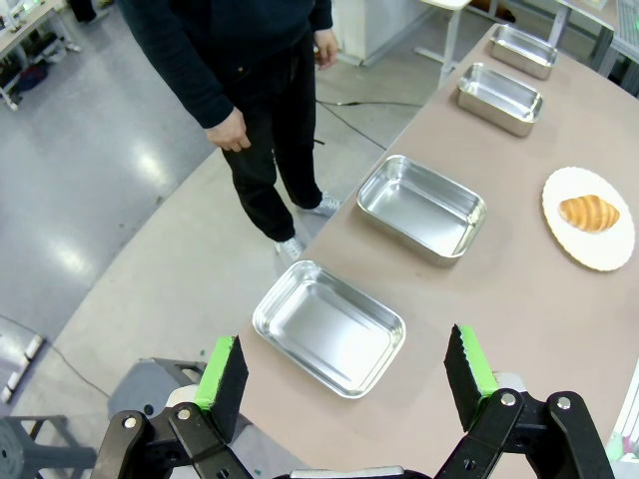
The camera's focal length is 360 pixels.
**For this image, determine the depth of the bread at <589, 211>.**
51.8 cm.

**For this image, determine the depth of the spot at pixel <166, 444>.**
8.4 cm.

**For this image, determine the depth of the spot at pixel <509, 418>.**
7.9 cm.

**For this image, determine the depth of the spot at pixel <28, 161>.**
212.2 cm.

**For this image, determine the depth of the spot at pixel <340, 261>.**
55.8 cm.

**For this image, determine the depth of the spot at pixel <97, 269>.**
163.9 cm.

